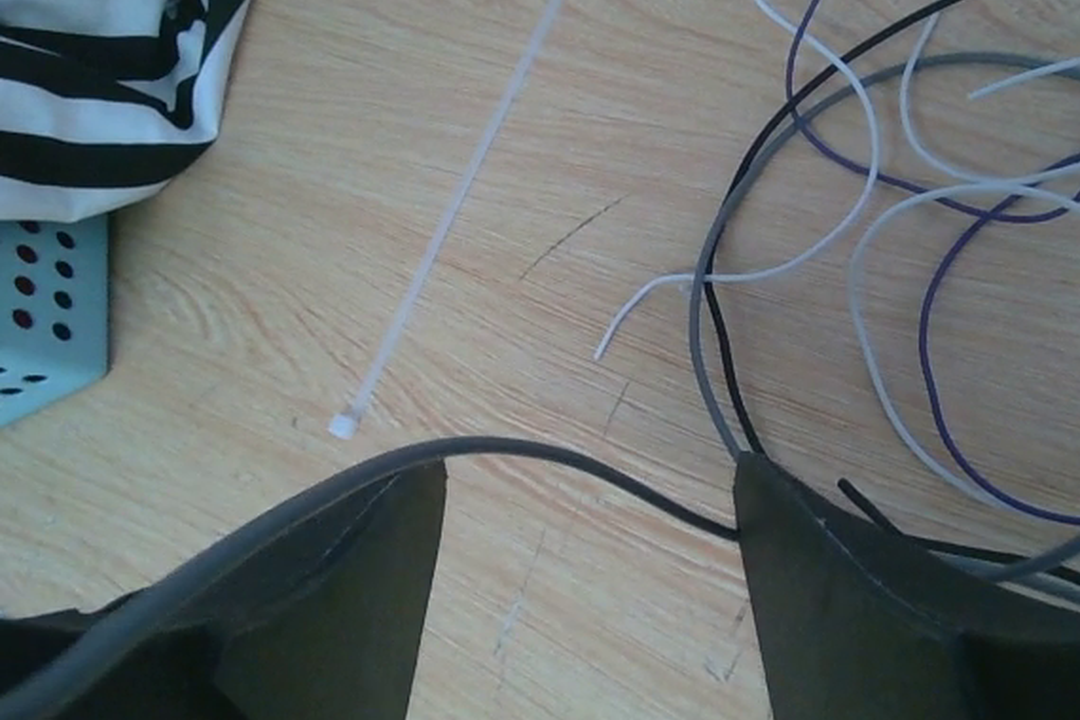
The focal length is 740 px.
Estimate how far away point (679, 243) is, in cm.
22.4
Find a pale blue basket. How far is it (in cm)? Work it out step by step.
Position in the image: (52, 262)
Edges: (53, 224), (53, 400)
Span in the image = 400 − 224 = 176 px
True span ≈ 7.5 cm
Depth = focal length × true span ÷ span in the image = 740 × 7.5 ÷ 176 = 31.5 cm
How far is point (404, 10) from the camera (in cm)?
31.0
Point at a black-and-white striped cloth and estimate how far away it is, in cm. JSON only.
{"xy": [120, 25], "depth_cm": 34.7}
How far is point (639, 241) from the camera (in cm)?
23.0
